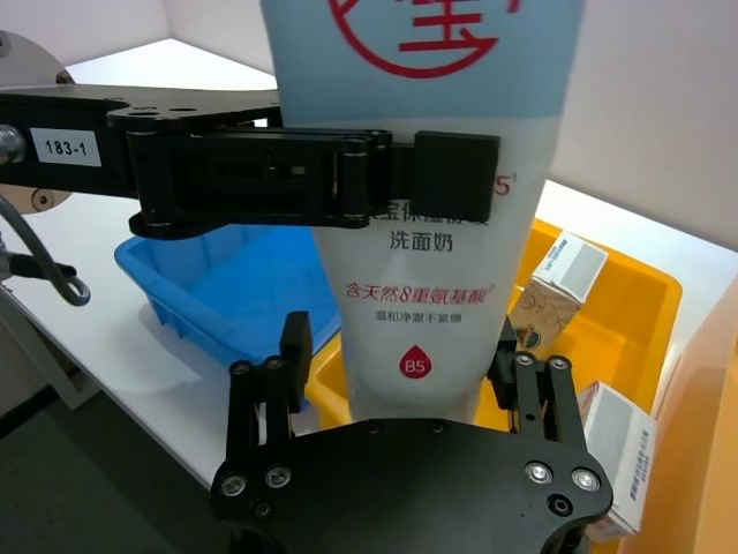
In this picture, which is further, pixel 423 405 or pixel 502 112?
pixel 423 405

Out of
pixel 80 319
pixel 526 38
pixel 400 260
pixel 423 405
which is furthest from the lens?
pixel 80 319

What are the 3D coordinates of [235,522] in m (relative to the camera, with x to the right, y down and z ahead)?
(-0.031, 0.057, 0.103)

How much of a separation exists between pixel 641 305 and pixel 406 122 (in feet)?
1.063

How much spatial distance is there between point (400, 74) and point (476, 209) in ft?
0.099

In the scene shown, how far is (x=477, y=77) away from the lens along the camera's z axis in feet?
0.276

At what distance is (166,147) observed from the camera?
9.6cm

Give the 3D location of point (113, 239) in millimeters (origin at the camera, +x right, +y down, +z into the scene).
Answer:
(-246, -34, 430)

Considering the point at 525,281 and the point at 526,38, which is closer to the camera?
the point at 526,38

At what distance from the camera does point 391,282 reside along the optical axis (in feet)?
0.369

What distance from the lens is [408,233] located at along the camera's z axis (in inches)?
4.07

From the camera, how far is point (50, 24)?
2.289 feet

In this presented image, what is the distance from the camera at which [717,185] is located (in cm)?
43.0

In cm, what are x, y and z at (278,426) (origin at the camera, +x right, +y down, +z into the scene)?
(-2.7, 4.5, 13.4)

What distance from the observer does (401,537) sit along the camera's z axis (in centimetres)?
9.6

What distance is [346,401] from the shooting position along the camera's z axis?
0.250 meters

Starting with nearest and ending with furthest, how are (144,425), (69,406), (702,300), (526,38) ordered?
(526,38)
(144,425)
(702,300)
(69,406)

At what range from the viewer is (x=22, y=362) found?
3.052 feet

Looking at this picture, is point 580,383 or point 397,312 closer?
point 397,312

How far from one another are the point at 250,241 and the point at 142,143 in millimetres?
335

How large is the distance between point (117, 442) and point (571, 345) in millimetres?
1016

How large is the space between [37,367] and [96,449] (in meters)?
0.216

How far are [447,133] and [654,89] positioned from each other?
0.433m
